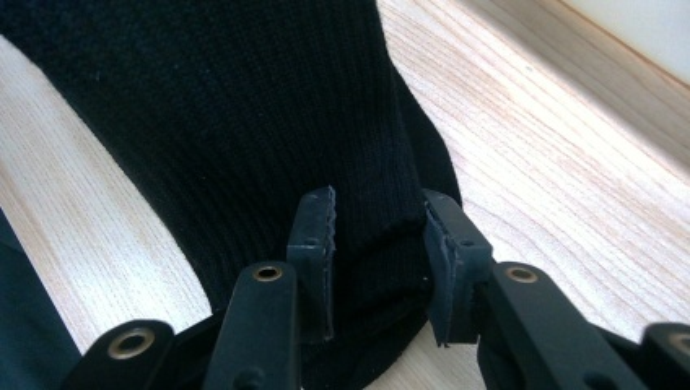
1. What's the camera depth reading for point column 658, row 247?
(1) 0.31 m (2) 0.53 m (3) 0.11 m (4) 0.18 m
(3) 0.11 m
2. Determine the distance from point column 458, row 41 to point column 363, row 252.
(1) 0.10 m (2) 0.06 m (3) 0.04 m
(1) 0.10 m
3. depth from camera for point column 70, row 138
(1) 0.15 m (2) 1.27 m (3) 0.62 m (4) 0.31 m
(1) 0.15 m
